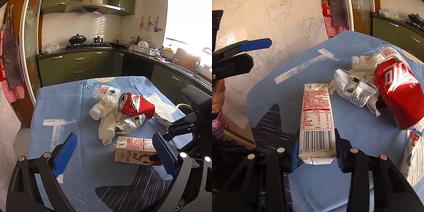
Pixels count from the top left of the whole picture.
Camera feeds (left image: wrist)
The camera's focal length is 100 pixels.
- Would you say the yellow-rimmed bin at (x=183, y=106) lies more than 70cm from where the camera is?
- no
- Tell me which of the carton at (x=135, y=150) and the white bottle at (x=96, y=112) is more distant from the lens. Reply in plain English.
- In terms of distance to the camera, between the carton at (x=135, y=150) and the white bottle at (x=96, y=112) the larger belongs to the white bottle.
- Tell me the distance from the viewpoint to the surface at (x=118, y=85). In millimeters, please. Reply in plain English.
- Along the camera's viewing axis, the surface at (x=118, y=85) is 501mm out.
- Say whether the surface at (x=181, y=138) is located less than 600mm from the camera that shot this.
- yes
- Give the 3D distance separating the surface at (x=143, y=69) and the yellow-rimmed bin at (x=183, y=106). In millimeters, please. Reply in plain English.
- The actual distance between the surface at (x=143, y=69) and the yellow-rimmed bin at (x=183, y=106) is close to 794mm.
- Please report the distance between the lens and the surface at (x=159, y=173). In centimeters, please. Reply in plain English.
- The depth of the surface at (x=159, y=173) is 17.4cm.
